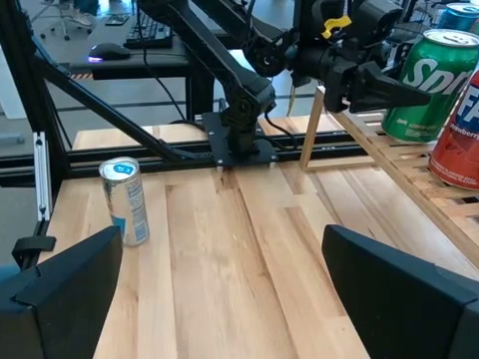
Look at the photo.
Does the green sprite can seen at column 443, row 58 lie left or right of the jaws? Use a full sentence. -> The side of the gripper that the green sprite can seen at column 443, row 58 is on is the right.
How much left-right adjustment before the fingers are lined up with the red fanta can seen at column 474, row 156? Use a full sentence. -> The lateral move that lines the hand up with the red fanta can seen at column 474, row 156 is 26.1 cm to the right.
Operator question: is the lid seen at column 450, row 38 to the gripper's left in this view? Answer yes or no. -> No
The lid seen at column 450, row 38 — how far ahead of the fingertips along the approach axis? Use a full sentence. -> For the fingertips to be even with the lid seen at column 450, row 38, the arm must advance 27.6 cm.
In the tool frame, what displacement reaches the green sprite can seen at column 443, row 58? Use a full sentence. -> Go 24.8 cm to the right, 5.9 cm up and 26.3 cm forward.
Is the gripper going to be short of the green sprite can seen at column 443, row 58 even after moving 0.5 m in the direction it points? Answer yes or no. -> No
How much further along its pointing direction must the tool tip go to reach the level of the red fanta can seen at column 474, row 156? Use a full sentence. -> Counting only the direction the gripper points, the red fanta can seen at column 474, row 156 is ahead of the jaw tips by 20.6 cm.
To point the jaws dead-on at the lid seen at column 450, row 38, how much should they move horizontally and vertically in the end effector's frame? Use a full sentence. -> The gripper should go 25.9 cm to the right and 7.8 cm up.
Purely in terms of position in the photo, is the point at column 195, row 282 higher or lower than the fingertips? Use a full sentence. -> The point at column 195, row 282 is lower in the photo.
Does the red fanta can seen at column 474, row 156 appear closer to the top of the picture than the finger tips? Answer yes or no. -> Yes.
